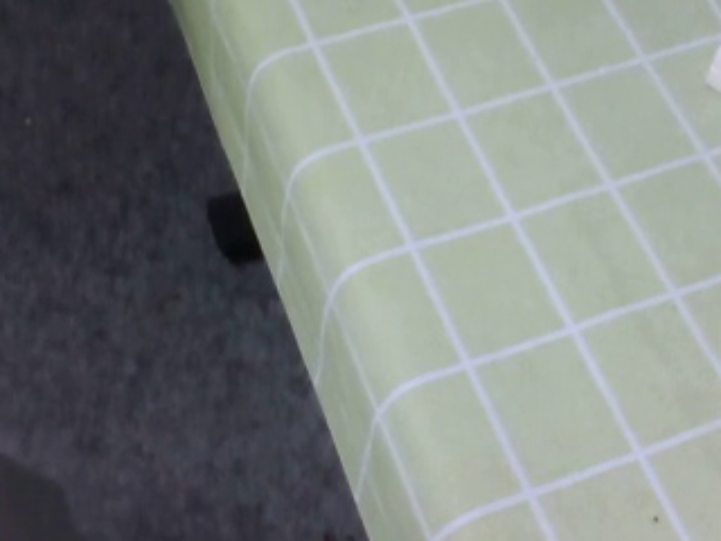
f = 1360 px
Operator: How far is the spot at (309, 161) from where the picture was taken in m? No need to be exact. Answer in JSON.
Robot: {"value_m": 0.51}
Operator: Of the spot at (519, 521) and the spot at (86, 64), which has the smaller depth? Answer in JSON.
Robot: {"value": "spot at (519, 521)"}
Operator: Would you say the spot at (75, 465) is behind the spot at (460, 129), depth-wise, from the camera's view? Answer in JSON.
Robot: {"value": true}
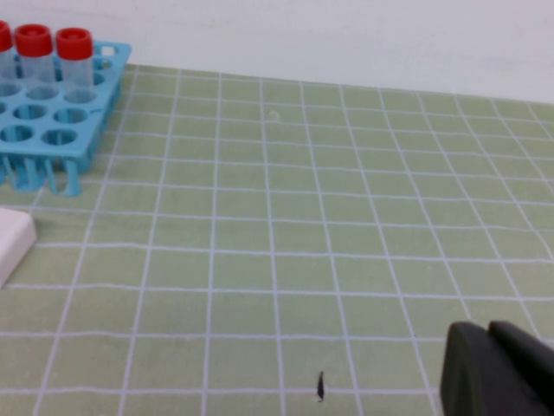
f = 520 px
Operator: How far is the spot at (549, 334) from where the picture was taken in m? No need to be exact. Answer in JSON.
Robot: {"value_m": 0.40}
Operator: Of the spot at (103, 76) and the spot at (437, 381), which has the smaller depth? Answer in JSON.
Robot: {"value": "spot at (437, 381)"}
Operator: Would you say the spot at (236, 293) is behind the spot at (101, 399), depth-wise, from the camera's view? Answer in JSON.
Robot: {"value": true}
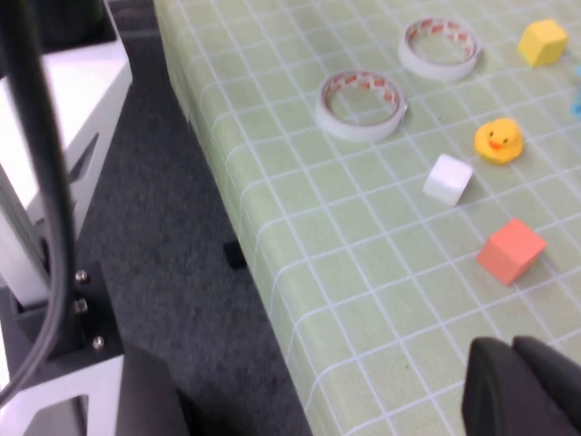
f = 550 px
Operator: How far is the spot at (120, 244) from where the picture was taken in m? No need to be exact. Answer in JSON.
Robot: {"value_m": 1.28}
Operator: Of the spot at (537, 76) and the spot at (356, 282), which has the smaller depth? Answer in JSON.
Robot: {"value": "spot at (356, 282)"}
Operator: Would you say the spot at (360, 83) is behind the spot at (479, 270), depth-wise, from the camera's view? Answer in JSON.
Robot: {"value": true}
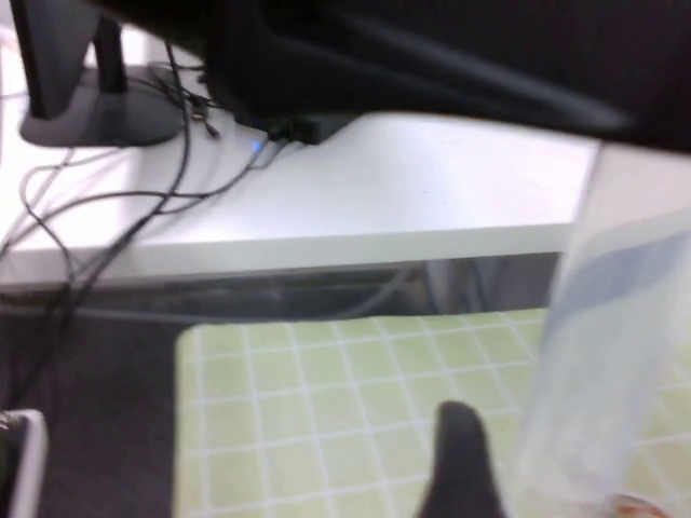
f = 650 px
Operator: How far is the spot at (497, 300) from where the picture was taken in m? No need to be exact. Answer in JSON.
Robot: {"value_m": 0.79}
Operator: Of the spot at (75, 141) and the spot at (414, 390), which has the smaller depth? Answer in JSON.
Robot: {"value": "spot at (414, 390)"}
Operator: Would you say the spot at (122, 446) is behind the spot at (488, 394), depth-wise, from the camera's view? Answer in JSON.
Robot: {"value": true}
